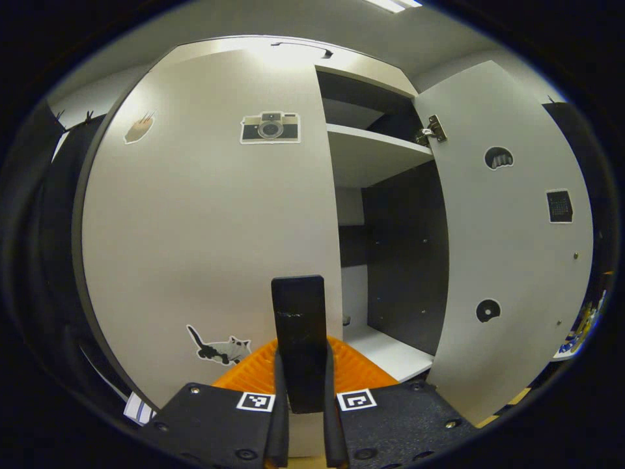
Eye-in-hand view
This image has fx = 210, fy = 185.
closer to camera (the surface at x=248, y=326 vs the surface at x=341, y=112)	The surface at x=248, y=326.
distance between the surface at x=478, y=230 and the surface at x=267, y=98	34.8 centimeters.
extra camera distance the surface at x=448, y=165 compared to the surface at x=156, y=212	12.7 centimeters.
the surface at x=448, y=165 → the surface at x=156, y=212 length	40.4 centimeters.
